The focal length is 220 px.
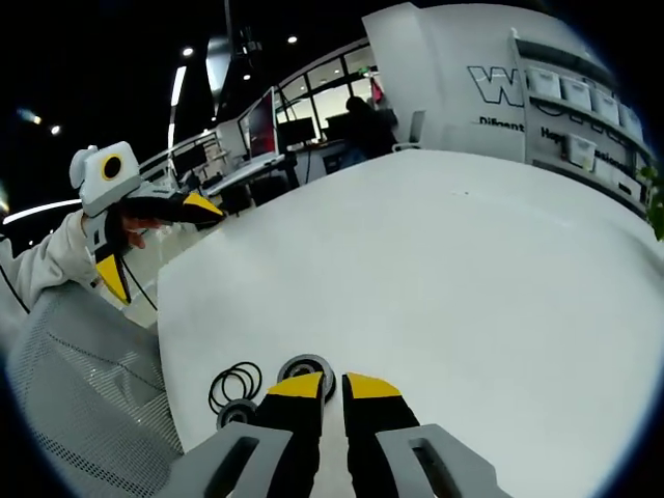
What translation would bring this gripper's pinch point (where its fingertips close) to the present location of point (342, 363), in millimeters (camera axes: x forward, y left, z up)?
(41, -3, -19)

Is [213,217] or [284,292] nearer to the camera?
[213,217]

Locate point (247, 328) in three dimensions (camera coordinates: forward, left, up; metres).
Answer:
(0.220, 0.095, -0.070)

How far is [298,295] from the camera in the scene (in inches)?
9.78

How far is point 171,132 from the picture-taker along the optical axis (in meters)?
2.821

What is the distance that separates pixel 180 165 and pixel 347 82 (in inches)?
109.68

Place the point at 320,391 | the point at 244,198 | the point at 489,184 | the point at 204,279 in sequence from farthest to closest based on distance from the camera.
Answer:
the point at 244,198 → the point at 489,184 → the point at 204,279 → the point at 320,391

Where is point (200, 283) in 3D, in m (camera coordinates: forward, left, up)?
(0.320, 0.225, -0.032)

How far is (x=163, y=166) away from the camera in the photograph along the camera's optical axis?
126.14 inches

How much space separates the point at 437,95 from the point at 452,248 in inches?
84.98

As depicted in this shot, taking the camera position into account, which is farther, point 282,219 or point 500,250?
point 282,219

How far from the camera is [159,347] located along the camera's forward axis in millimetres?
225

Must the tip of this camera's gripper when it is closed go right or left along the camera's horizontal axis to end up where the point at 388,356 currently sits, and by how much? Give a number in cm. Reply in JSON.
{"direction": "right", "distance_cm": 4.0}

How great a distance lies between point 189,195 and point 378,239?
0.834ft

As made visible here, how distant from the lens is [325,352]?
17.9 centimetres

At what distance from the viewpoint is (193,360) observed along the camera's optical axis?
0.190 m

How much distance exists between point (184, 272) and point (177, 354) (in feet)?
0.759

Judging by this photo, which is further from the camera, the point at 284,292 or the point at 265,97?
the point at 265,97

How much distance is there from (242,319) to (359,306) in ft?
0.441

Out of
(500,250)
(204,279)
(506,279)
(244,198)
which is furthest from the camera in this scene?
(244,198)

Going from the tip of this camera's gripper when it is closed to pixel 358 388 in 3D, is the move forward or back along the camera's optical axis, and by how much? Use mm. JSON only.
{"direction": "back", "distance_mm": 40}

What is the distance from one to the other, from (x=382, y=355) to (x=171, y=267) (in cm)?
49.5

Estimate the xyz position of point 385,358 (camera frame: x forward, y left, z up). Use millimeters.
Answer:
(162, -41, -75)

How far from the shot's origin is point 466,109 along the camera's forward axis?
135.4 cm

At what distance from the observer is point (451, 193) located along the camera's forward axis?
0.408 meters

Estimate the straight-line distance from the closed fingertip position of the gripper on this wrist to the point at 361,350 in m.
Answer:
0.053

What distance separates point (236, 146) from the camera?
3882 mm
